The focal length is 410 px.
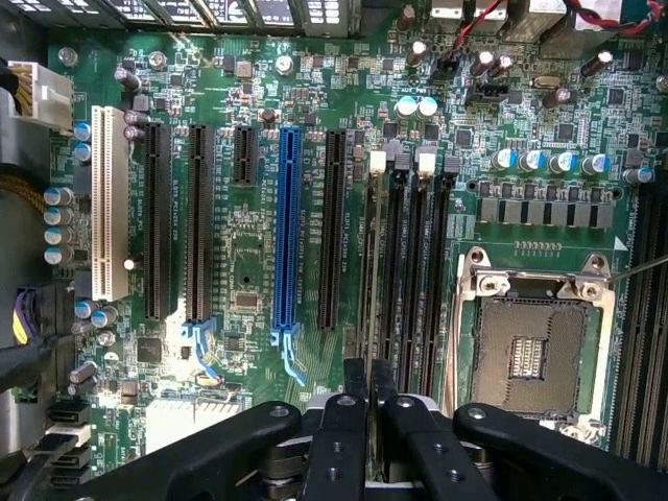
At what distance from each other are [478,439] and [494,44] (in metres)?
0.17

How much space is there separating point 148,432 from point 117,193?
11.2 cm

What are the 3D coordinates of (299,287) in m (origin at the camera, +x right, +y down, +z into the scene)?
(-0.016, 0.015, 0.193)

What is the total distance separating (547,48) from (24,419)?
0.960 ft

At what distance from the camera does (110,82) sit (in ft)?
0.61

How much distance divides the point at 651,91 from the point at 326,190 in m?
0.15

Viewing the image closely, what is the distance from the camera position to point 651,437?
195 mm

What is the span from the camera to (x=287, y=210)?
18.0 cm

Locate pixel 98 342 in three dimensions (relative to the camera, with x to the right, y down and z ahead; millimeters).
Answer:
(-114, 43, 198)

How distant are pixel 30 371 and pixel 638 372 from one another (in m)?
0.26

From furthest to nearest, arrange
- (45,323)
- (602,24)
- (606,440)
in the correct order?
(606,440)
(45,323)
(602,24)

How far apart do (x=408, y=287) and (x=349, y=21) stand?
0.383ft

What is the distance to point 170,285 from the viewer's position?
0.635 ft

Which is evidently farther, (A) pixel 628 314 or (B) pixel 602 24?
(A) pixel 628 314

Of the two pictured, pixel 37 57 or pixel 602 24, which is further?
pixel 37 57

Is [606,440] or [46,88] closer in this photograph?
[46,88]

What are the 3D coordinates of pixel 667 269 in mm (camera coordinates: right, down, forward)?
(152, 7, 185)

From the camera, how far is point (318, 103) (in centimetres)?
18.5

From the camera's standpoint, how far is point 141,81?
18.5 cm

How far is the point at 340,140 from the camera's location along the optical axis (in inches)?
6.97

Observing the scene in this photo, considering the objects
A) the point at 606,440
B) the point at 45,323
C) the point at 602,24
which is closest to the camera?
the point at 602,24

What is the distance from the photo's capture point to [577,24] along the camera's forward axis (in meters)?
0.15

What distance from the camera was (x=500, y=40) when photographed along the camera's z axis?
0.18 meters
